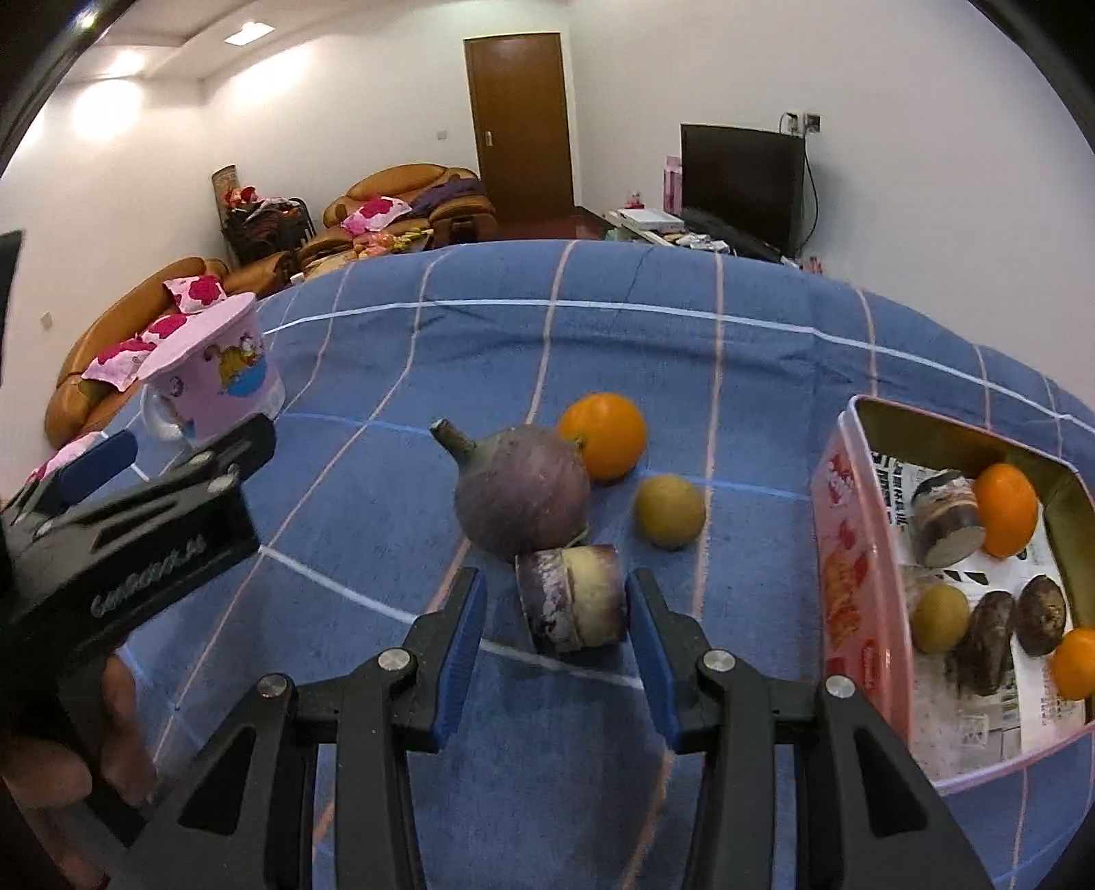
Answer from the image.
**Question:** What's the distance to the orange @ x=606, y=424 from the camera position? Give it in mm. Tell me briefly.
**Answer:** From the viewpoint of this photo, the orange @ x=606, y=424 is 165 mm away.

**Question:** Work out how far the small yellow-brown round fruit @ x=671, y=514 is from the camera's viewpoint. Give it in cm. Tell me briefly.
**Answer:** Along the camera's viewing axis, the small yellow-brown round fruit @ x=671, y=514 is 14 cm out.

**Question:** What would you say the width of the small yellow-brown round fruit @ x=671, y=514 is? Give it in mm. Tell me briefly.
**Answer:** The small yellow-brown round fruit @ x=671, y=514 measures 26 mm across.

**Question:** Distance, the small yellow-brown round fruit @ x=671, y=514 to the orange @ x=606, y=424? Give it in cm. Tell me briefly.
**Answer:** From the small yellow-brown round fruit @ x=671, y=514 to the orange @ x=606, y=424 it is 4 cm.

